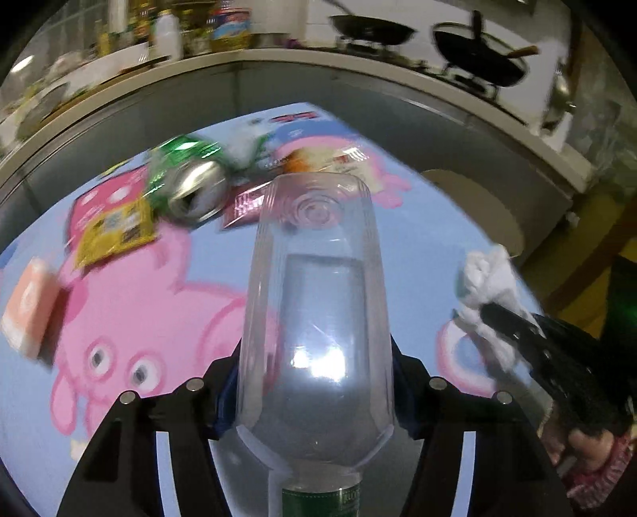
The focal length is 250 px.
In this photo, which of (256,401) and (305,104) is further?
(305,104)

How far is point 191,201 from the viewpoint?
185mm

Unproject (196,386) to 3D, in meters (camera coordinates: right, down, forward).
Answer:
(-0.042, 0.040, 0.072)

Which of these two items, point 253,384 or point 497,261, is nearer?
point 253,384

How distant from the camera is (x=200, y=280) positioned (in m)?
0.174

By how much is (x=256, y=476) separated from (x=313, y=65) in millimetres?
823

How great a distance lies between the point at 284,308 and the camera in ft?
0.299

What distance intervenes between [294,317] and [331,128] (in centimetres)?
34.9

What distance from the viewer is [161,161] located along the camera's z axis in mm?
191

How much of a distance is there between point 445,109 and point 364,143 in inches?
13.48

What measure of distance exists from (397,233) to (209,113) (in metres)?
0.807

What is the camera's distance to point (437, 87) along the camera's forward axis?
15.67 inches

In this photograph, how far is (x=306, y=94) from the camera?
1.941ft

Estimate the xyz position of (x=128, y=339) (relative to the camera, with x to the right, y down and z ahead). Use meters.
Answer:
(-0.139, 0.050, 0.138)

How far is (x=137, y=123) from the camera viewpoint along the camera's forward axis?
0.449 metres

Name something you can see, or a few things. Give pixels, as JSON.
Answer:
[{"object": "clear plastic bottle", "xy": [314, 318]}]

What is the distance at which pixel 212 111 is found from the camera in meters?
0.664

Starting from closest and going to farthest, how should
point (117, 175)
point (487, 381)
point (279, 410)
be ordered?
point (279, 410), point (487, 381), point (117, 175)
